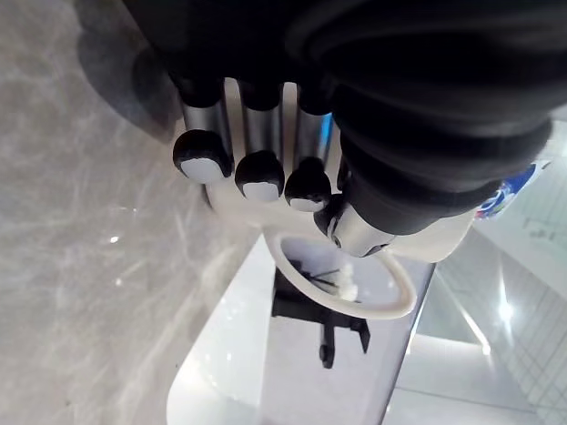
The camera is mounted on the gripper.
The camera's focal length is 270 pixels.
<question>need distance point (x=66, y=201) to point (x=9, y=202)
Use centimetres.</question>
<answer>approximately 1.5 cm</answer>
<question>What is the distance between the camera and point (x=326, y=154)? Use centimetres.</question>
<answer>approximately 11.8 cm</answer>
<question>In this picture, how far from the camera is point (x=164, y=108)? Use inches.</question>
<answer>approximately 4.3 in</answer>
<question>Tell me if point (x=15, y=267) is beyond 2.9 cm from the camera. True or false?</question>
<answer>true</answer>
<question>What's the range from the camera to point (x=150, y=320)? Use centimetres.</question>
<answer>approximately 12.7 cm</answer>
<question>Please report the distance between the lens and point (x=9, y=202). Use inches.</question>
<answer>approximately 2.6 in</answer>
